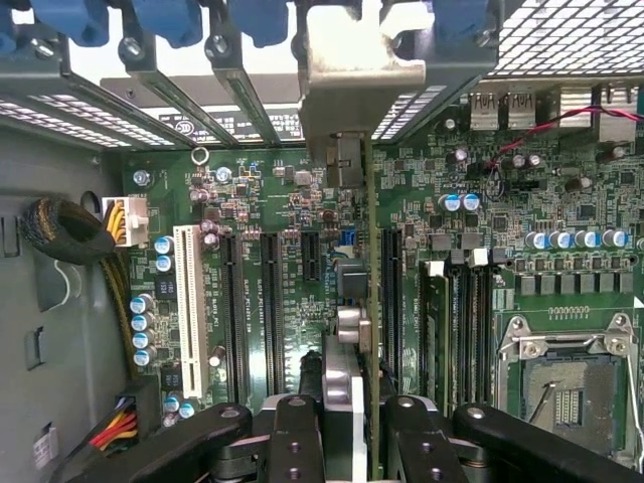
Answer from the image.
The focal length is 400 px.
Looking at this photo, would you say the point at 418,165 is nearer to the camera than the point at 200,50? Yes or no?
No.
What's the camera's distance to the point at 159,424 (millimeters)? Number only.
201
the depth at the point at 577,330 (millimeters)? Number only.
209
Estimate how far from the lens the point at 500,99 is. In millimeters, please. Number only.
188
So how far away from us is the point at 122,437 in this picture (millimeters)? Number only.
178
